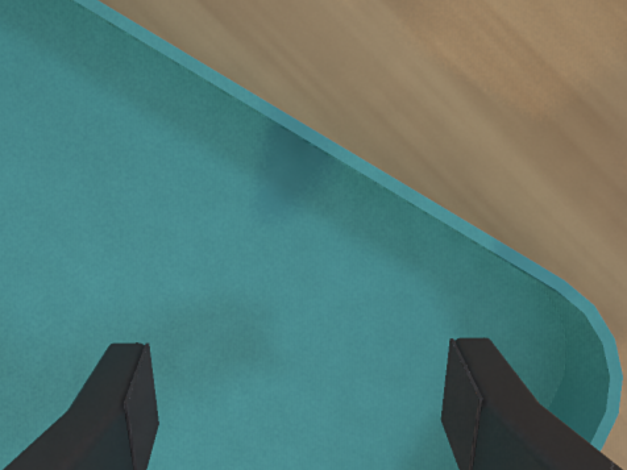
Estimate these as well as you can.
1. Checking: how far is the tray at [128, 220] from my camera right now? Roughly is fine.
14 cm
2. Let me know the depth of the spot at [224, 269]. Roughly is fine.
14 cm
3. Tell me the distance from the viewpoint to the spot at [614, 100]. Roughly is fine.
14 cm
